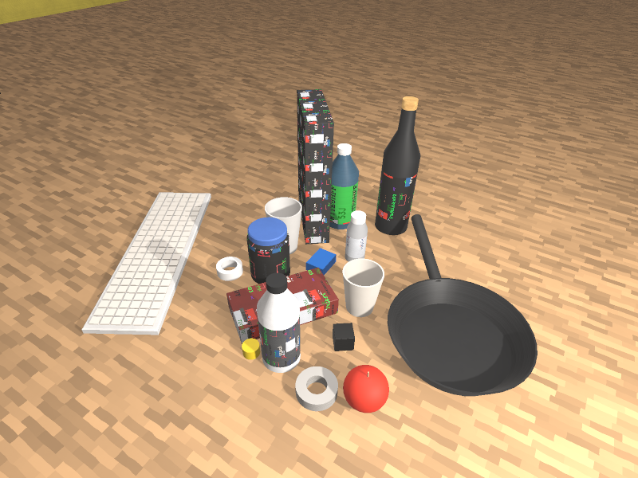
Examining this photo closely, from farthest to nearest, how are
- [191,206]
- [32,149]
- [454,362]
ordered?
[32,149], [191,206], [454,362]

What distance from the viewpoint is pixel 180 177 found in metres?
1.150

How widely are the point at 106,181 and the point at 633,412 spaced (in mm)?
1220

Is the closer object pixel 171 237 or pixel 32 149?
pixel 171 237

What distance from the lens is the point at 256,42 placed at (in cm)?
220.4

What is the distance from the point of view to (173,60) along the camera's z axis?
1.951 metres

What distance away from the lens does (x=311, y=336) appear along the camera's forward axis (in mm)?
742

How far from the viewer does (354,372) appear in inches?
24.49

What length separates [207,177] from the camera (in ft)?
3.781

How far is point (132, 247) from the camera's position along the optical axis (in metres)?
0.894

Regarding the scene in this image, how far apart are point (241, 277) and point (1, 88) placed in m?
1.477

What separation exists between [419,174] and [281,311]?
726 millimetres

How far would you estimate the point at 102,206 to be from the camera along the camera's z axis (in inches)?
40.81

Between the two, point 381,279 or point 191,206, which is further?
point 191,206

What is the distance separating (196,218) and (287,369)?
457 millimetres

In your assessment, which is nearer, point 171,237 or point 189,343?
point 189,343

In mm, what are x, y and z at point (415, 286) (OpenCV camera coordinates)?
(177, 87, 783)

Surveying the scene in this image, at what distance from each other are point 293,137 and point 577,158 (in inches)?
33.90

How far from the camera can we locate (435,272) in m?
0.806

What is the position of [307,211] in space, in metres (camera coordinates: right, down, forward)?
(-0.024, -0.057, 0.881)

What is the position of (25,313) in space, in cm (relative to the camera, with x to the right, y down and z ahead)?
(-53.4, 13.5, 77.2)

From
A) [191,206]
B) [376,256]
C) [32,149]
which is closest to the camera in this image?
[376,256]

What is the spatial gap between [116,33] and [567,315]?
251.4 centimetres
